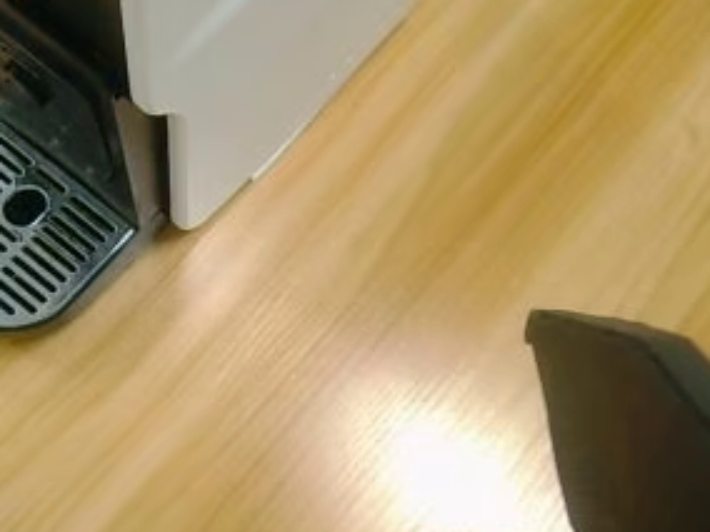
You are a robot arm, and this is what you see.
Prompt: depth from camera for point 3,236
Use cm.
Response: 29.6

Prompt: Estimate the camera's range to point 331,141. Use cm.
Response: 38.2

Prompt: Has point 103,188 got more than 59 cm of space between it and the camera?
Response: No

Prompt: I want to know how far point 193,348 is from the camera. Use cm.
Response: 32.3

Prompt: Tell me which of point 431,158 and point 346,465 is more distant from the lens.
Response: point 431,158

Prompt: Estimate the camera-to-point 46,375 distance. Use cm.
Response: 30.2

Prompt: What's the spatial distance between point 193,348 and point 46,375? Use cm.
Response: 6.5

